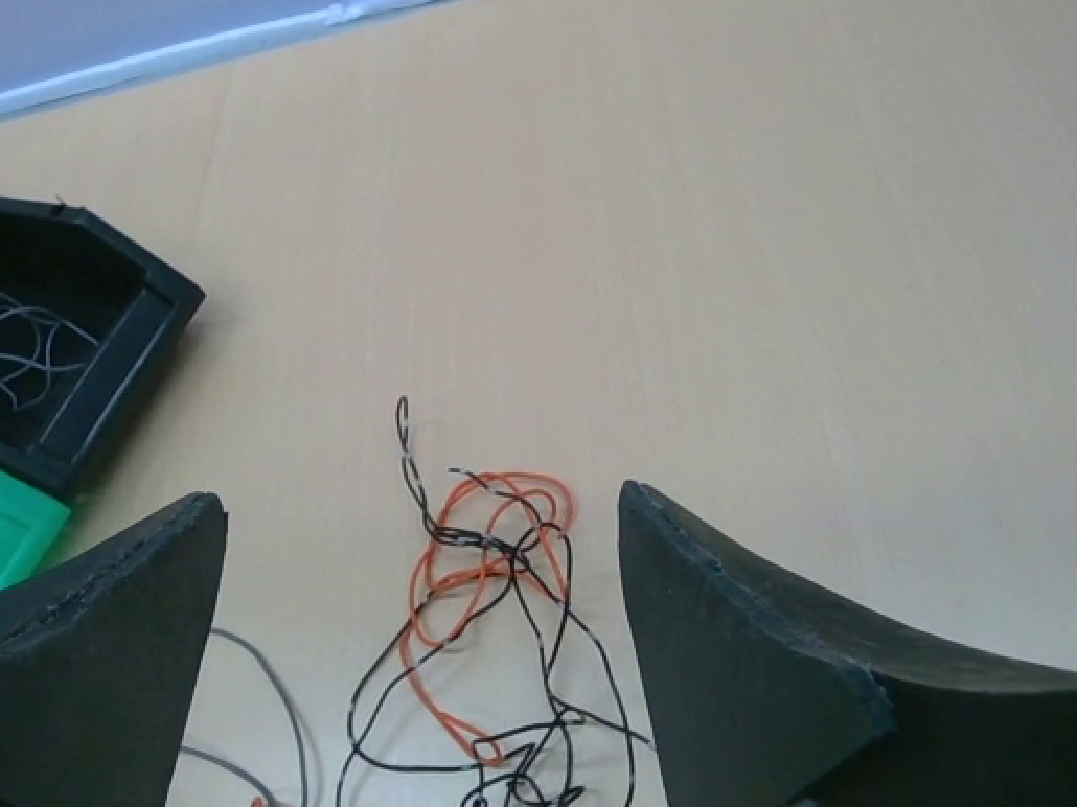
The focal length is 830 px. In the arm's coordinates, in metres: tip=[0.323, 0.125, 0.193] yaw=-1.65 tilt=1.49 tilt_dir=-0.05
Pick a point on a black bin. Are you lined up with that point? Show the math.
Black bin: at (63, 293)
Spot straight below the gripper: (586, 729)
Offset right in the image ≈ -0.267 m
Offset up in the image ≈ 0.250 m
Image right, in the arm's axes = (cos(yaw), sin(yaw)) = (cos(-1.65), sin(-1.65)) = (-0.079, -0.997)
Image up, in the arm's axes = (-sin(yaw), cos(yaw)) = (0.997, -0.079)
Move = offset right × image right + offset up × image up = -0.267 × (-0.079, -0.997) + 0.250 × (0.997, -0.079) = (0.270, 0.246) m
Goal = tip + move = (0.323, 0.125) + (0.270, 0.246) = (0.593, 0.371) m
Length of the move = √(0.270² + 0.246²) = 0.365 m
Lined up (within 0.02 m)? 0.365 ≥ 0.02, so no
